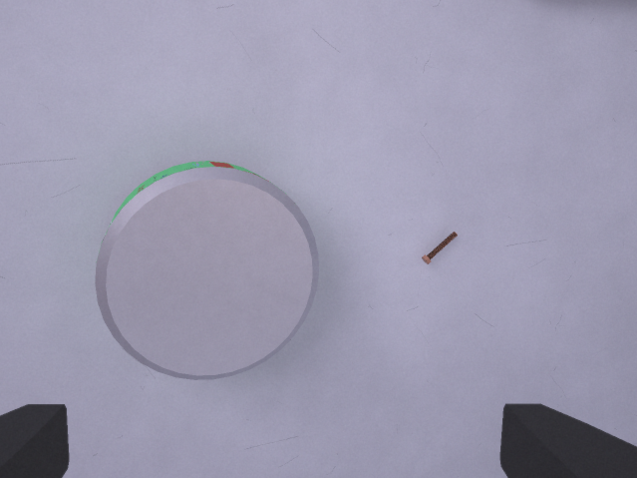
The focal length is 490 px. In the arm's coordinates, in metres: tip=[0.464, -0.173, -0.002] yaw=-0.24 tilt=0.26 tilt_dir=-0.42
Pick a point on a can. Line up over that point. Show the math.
Can: pixel (206, 270)
Spot straight below the gripper: (226, 281)
Gap right in the image ≈ -0.007 m
Gap up in the image ≈ 0.004 m
Image right, in the arm's axes = (cos(yaw), sin(yaw)) = (cos(-0.24), sin(-0.24)) = (0.971, -0.238)
Image up, in the arm's axes = (-sin(yaw), cos(yaw)) = (0.238, 0.971)
Move = gap right × image right + gap up × image up = -0.007 × (0.971, -0.238) + 0.004 × (0.238, 0.971) = (-0.006, 0.006) m
New position = tip + move = (0.464, -0.173) + (-0.006, 0.006) = (0.458, -0.167) m
Length of the move = √((-0.006)² + 0.006²) = 0.008 m
Lined up before moving (within 0.02 m)? 0.008 < 0.02, so yes
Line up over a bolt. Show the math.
Bolt: pixel (439, 247)
Spot straight below the gripper: (226, 281)
Gap right in the image ≈ 0.111 m
Gap up in the image ≈ -0.003 m
Image right, in the arm's axes = (cos(yaw), sin(yaw)) = (cos(-0.24), sin(-0.24)) = (0.971, -0.238)
Image up, in the arm's axes = (-sin(yaw), cos(yaw)) = (0.238, 0.971)
Move = gap right × image right + gap up × image up = 0.111 × (0.971, -0.238) + (-0.003) × (0.238, 0.971) = (0.107, -0.029) m
New position = tip + move = (0.464, -0.173) + (0.107, -0.029) = (0.571, -0.202) m
Length of the move = √(0.107² + (-0.029)²) = 0.111 m
Lined up before moving (within 0.02 m)? 0.111 ≥ 0.02, so no
